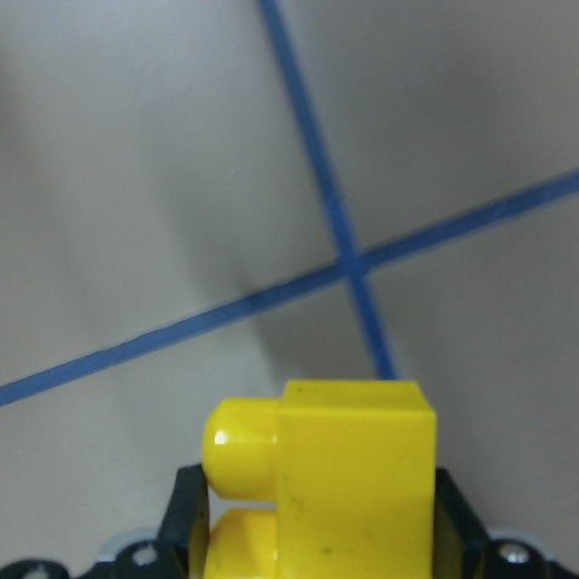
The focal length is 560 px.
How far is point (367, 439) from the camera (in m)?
0.135
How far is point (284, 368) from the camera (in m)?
0.284
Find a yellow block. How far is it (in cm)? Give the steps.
Location: (340, 452)
Edges: (209, 480), (433, 480)
Size in the image = 433 − 209 = 224 px
True size ≈ 5.7 cm
Distance = focal length × true size / size in the image = 560 × 5.7 / 224 = 14.2 cm
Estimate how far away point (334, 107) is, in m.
0.278
